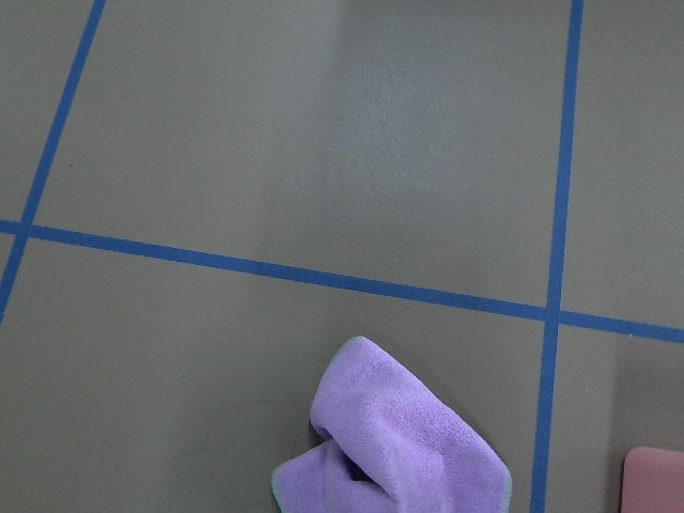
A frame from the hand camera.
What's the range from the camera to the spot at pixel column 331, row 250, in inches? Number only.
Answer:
14.5
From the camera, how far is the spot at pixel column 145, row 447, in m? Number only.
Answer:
0.341
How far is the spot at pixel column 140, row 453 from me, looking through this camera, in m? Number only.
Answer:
0.340
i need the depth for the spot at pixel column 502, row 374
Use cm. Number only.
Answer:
34.9
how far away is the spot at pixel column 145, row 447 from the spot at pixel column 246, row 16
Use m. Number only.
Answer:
0.344
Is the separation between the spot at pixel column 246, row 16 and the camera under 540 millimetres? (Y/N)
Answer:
Y.
